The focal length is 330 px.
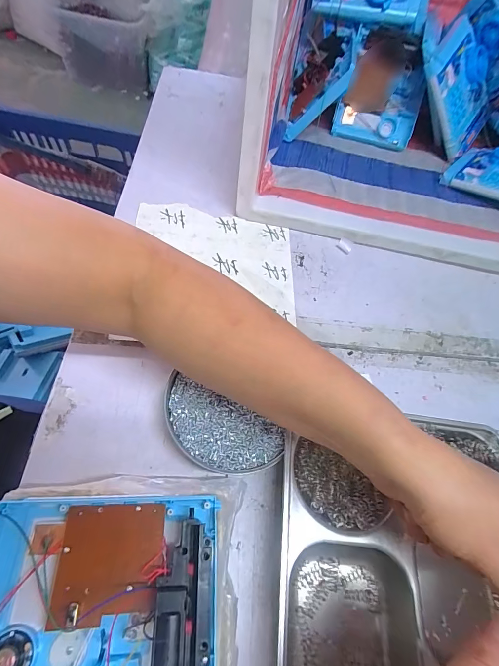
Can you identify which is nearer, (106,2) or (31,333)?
(31,333)

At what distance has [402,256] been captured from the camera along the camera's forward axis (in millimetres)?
481

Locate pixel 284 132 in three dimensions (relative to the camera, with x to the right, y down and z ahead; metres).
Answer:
(0.055, -0.322, 0.541)

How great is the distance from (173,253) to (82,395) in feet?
0.613

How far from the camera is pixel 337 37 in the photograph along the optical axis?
55.3 cm

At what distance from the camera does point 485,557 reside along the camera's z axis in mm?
182

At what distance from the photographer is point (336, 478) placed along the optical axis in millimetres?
300

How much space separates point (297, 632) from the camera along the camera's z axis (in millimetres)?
260

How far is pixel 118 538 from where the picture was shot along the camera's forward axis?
24.6cm

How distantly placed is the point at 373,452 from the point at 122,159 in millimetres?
1133

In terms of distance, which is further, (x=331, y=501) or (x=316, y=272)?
(x=316, y=272)

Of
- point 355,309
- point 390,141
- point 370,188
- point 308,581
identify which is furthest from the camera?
point 390,141

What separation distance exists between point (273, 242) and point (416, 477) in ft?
1.156

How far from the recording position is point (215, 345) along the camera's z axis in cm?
22.6

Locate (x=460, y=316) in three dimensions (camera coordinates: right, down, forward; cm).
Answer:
(27.6, -2.2, 43.8)

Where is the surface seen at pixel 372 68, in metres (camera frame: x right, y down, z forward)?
(0.202, -0.434, 0.559)

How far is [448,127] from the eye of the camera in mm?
543

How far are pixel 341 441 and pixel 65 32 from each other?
2.397 meters

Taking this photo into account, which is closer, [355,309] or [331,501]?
[331,501]

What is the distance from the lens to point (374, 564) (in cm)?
28.8

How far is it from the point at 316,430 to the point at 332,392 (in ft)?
0.115

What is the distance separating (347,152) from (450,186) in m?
0.173

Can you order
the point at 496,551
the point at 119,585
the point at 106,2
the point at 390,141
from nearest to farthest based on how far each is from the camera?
the point at 496,551, the point at 119,585, the point at 390,141, the point at 106,2
